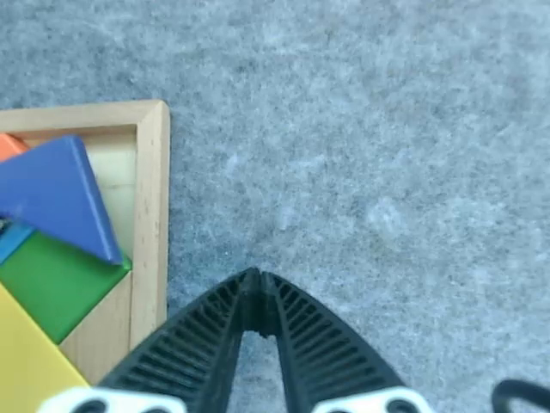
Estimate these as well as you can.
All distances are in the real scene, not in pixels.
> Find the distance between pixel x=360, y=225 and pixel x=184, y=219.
6.4 cm.
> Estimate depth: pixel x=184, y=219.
14.3 cm.
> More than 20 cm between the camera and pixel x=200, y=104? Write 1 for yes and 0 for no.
0
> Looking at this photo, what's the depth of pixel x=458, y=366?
12.8 cm.
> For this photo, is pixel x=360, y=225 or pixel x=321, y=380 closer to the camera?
Pixel x=321, y=380.
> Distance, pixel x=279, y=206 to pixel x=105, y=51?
9.5 cm.
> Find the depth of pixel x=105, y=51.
15.7 cm.
